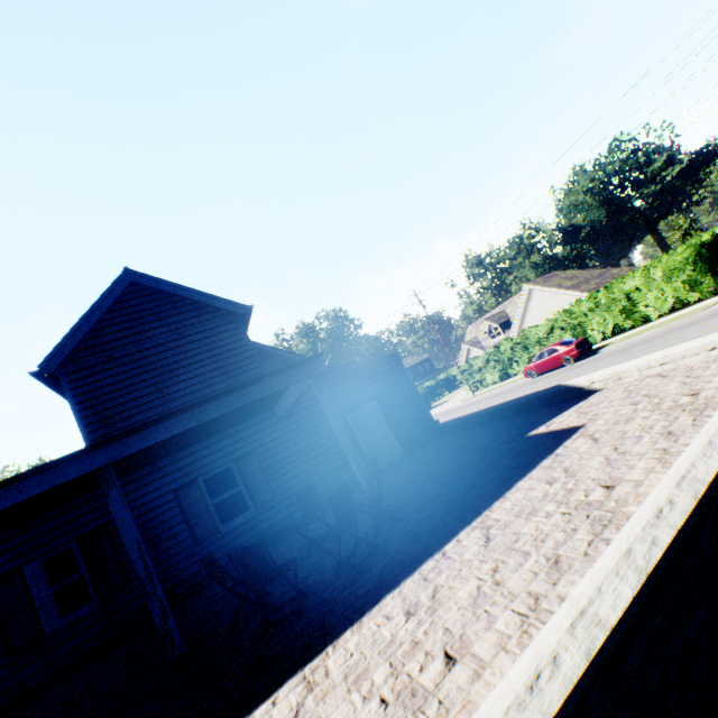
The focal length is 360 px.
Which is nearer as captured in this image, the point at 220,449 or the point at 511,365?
the point at 220,449

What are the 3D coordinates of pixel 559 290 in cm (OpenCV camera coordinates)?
(2019, -695, 3619)

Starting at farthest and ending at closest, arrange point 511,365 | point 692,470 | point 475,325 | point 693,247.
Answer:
point 475,325
point 511,365
point 693,247
point 692,470

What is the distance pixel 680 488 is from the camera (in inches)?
106

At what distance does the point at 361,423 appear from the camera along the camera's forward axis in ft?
41.2

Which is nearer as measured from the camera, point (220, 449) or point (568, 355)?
point (220, 449)

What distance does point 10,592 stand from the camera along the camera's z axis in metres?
8.16

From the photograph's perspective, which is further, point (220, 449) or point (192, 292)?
point (192, 292)

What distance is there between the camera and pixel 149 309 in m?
11.4

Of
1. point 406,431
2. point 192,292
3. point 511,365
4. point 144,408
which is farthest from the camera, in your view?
point 511,365

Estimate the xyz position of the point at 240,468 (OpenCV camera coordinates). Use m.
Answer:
(-3.55, 3.28, 10.77)

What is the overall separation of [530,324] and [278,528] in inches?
1508

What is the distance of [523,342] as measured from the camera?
30625mm

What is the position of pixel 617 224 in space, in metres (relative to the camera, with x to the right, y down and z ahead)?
(51.41, -26.65, 71.38)

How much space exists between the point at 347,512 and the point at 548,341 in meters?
28.4

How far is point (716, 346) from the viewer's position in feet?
19.9

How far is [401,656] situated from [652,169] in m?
93.1

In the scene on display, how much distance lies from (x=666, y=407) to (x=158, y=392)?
1176 centimetres

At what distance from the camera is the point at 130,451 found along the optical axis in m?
5.67

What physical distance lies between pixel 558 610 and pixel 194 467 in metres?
10.2

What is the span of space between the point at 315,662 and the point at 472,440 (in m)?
6.91

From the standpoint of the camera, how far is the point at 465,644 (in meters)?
2.79

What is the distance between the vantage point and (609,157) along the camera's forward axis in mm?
75688
